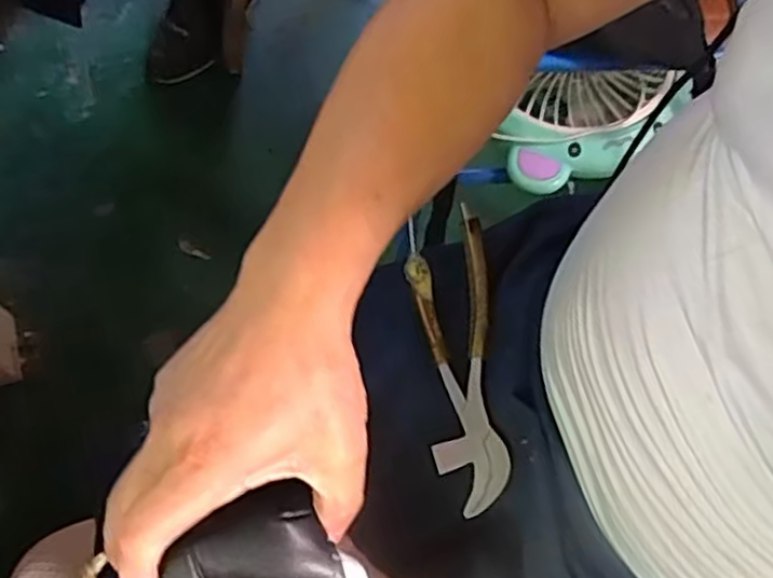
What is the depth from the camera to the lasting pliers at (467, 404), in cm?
47.3
